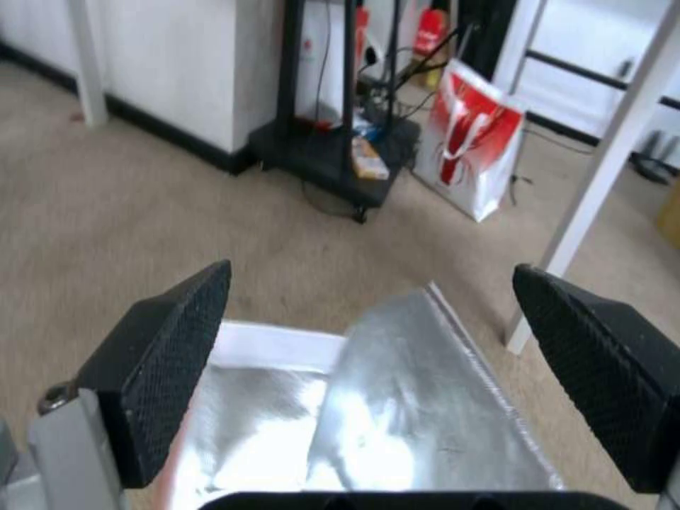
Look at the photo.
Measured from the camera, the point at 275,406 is 10.1 inches away.
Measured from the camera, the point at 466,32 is 89.8 inches away.
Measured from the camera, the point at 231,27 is 31.9 inches away.
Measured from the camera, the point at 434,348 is 10.9 inches away.
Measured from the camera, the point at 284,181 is 39.7 inches away.
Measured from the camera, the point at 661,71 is 19.1 inches away.
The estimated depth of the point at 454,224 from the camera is 42.5 inches.
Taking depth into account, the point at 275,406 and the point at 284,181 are 31.6 inches apart.
